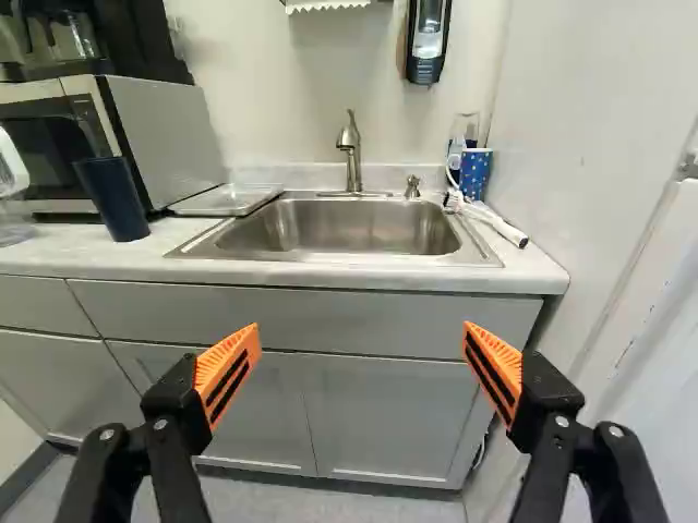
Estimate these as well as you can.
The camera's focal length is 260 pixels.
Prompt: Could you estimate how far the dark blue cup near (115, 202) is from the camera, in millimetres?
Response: 522

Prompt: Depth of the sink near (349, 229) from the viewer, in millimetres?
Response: 884

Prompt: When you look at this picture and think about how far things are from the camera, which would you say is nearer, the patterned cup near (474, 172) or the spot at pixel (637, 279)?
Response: spot at pixel (637, 279)

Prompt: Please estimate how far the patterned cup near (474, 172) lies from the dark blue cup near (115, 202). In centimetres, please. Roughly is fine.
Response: 88

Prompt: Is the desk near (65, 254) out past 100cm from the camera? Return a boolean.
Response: false

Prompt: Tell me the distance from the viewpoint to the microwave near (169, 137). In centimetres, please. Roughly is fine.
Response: 69

